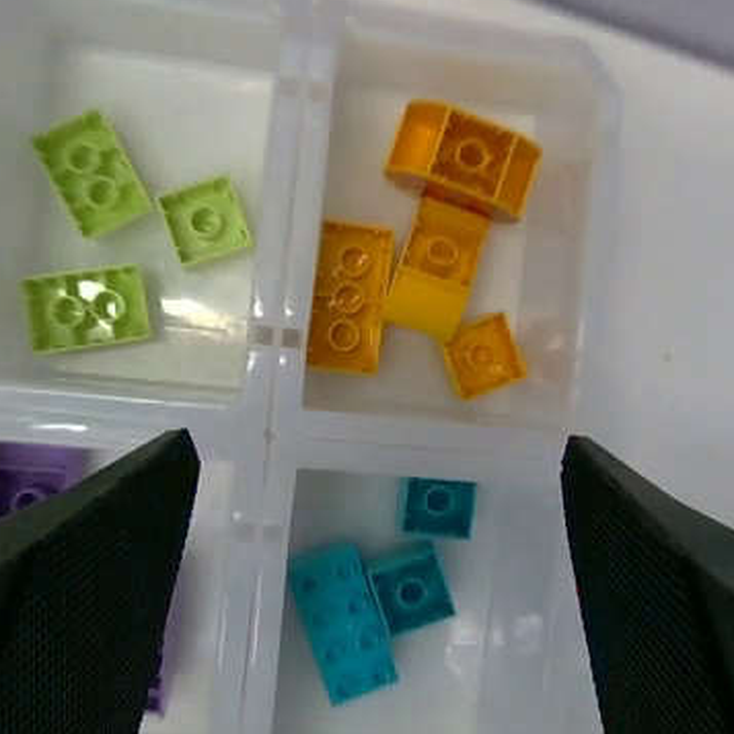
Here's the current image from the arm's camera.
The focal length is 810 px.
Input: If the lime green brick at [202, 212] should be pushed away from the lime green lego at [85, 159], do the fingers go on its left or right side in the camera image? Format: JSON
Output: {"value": "left"}
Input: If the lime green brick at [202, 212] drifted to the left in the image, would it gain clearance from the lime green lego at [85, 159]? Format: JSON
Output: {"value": "no"}
